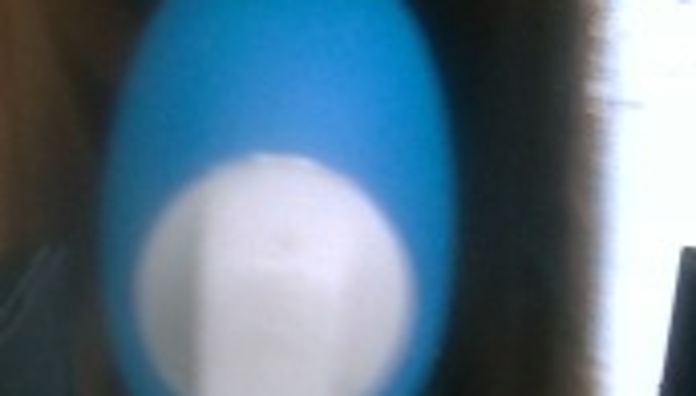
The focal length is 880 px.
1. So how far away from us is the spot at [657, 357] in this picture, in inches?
~12.2 inches
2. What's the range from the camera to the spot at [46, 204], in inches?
~6.2 inches
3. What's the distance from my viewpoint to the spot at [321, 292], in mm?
~110 millimetres
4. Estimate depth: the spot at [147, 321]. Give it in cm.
~10.7 centimetres
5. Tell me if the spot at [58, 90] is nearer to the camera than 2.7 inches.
no
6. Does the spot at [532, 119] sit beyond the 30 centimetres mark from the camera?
no
